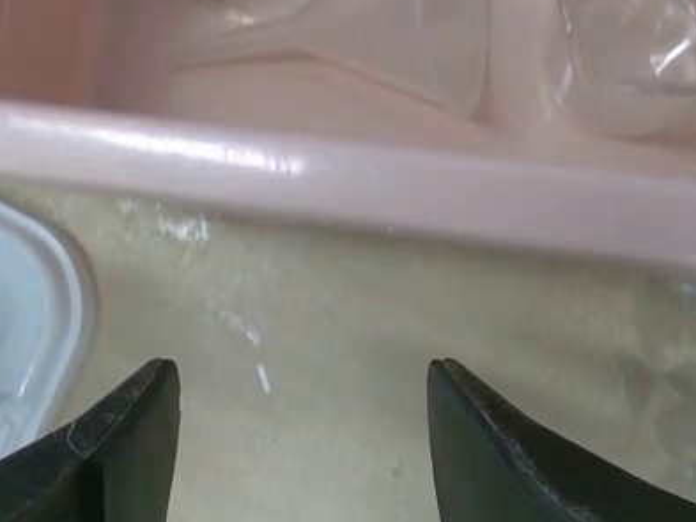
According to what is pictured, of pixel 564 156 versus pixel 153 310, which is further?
pixel 153 310

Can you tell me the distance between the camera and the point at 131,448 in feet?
0.345

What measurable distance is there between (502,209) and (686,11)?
0.565 ft

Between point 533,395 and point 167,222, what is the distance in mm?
134

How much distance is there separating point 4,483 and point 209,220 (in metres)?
0.181

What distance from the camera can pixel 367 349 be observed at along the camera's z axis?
0.251 meters

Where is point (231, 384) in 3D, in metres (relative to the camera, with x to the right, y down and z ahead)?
(-0.040, 0.042, 0.257)

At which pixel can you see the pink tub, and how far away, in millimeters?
(289, 177), 108 millimeters

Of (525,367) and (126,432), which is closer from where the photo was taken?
(126,432)

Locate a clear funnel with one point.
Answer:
[378, 27]

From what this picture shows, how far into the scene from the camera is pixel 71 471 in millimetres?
87

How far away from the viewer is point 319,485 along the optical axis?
25.2cm

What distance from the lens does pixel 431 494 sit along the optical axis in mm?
246

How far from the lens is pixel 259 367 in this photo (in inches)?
10.07

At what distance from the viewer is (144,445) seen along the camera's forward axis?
0.113 m

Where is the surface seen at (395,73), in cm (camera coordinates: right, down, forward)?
(1.5, -5.9, 24.8)

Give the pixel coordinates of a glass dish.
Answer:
(650, 36)

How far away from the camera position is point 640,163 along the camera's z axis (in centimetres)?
24.0

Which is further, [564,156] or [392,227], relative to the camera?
[564,156]

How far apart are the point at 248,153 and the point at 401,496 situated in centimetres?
16.9
